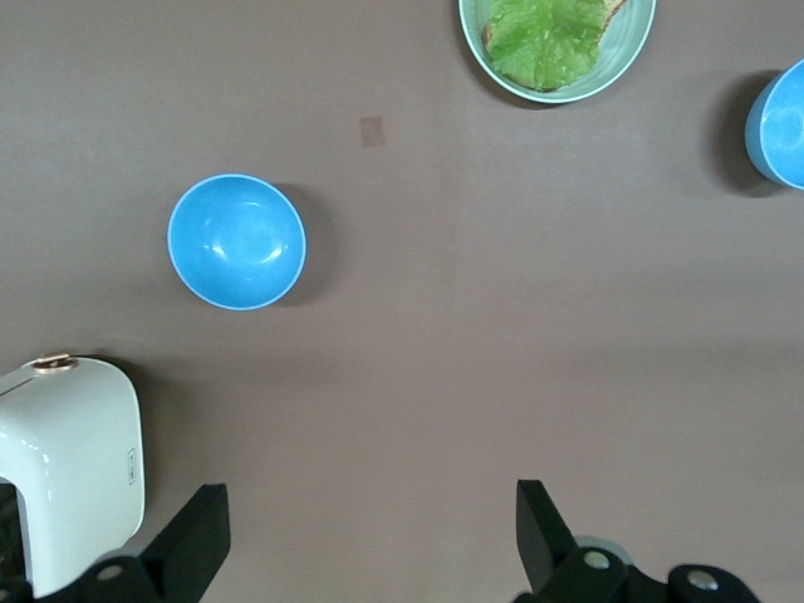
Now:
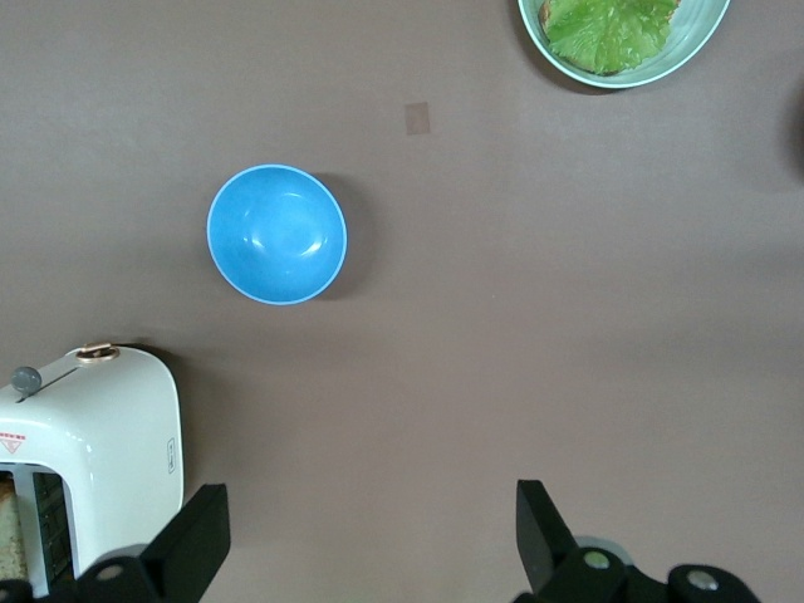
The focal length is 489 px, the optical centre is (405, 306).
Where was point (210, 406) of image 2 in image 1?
[172, 416]
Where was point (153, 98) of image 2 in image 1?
[113, 111]
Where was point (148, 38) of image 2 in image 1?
[108, 53]
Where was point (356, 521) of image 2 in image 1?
[321, 527]
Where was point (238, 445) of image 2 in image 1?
[201, 454]
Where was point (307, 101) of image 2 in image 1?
[265, 114]
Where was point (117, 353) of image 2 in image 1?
[75, 363]
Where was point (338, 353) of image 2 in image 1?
[300, 358]
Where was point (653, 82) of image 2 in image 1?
[588, 97]
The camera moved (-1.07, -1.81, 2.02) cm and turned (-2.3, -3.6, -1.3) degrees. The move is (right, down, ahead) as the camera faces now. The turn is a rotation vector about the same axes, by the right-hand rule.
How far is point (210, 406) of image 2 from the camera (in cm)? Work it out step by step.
Match in image 1: (172, 416)
Lens distortion: small
Corrected for the turn = (172, 416) rotated by (2.3, 3.6, 1.3) degrees = (208, 388)
Parallax in y = 388 − 406 = -18 px
Pixels from centre = 388 − 306 = 82 px
Depth = (focal length × move down − pixels from centre × move ahead) / parallax = (489 × (-1.81) − 82 × 2.02) / (-18) = (-885.09 − 165.64) / (-18) = -1050.73 / (-18) = 58.4 cm
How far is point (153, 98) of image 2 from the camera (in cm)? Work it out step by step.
Match in image 1: (113, 111)
Lens distortion: small
Corrected for the turn = (113, 111) rotated by (2.3, 3.6, 1.3) degrees = (153, 89)
Parallax in y = 89 − 98 = -9 px, too small to triangulate
Depth ≈ 49.7 cm
